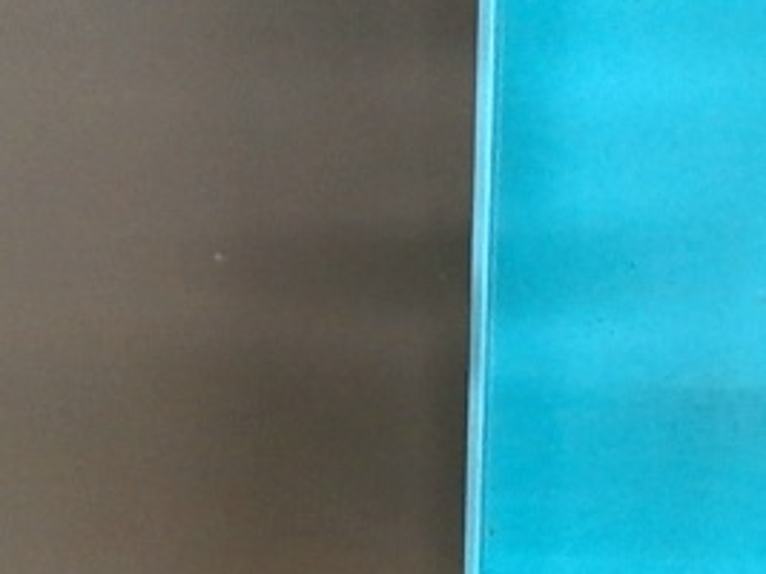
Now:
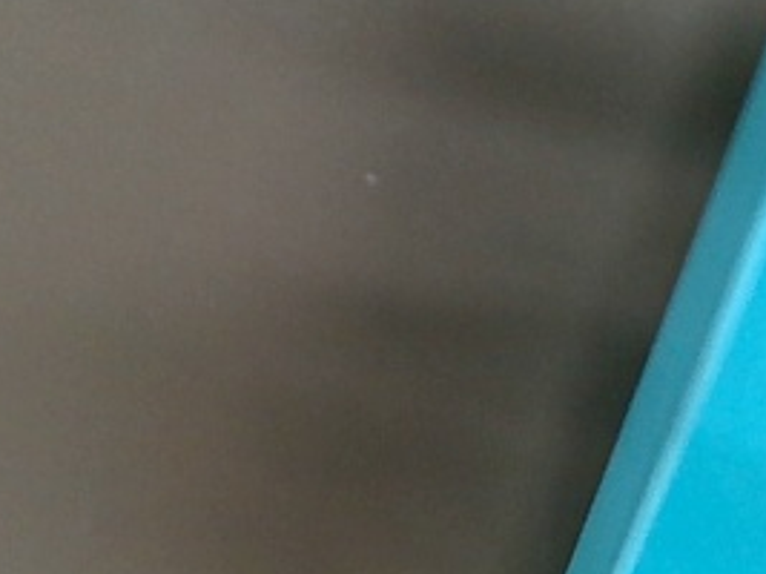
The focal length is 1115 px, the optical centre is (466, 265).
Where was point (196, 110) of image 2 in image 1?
[62, 245]
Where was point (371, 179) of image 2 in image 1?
[218, 260]
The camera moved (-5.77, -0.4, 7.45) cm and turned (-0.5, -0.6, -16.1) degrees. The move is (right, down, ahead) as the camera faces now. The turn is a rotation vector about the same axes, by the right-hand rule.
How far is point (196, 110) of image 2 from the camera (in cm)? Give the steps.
Same point in image 1: (62, 245)
Lens distortion: small
Corrected for the turn = (62, 245) rotated by (0.5, 0.6, 16.1) degrees = (97, 126)
Disparity in x = 97 − 196 = -99 px
Pixels from centre = 97 − 466 = -369 px
Depth = (focal length × move right − pixels from centre × move ahead) ÷ disparity = (1115 × (-5.77) − (-369) × 7.45) ÷ (-99) = (-6433.55 − (-2749.05)) ÷ (-99) = -3684.5 ÷ (-99) = 37.2 cm
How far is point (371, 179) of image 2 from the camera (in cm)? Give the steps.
Same point in image 1: (218, 260)
Lens distortion: small
Corrected for the turn = (218, 260) rotated by (0.5, 0.6, 16.1) degrees = (242, 184)
Disparity in x = 242 − 371 = -129 px
Pixels from centre = 242 − 466 = -224 px
Depth = (focal length × move right − pixels from centre × move ahead) ÷ disparity = (1115 × (-5.77) − (-224) × 7.45) ÷ (-129) = (-6433.55 − (-1668.8)) ÷ (-129) = -4764.75 ÷ (-129) = 36.9 cm
